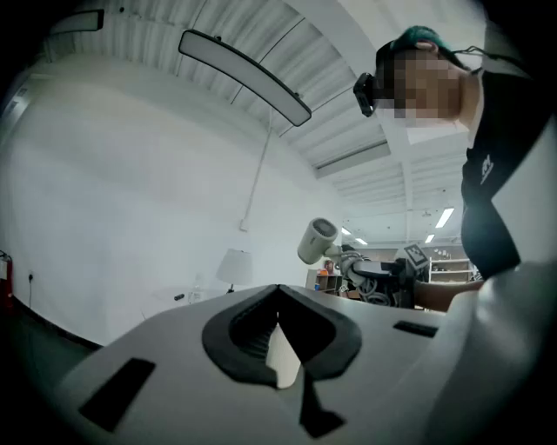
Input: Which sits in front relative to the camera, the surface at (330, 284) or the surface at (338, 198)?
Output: The surface at (330, 284).
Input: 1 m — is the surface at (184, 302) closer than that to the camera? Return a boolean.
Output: True
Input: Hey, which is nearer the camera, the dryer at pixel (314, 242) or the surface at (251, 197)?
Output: The dryer at pixel (314, 242).
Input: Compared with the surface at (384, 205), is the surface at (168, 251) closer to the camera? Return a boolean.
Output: True
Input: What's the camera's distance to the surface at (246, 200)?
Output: 1.143 m.
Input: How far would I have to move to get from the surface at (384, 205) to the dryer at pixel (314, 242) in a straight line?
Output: 3.084 m.
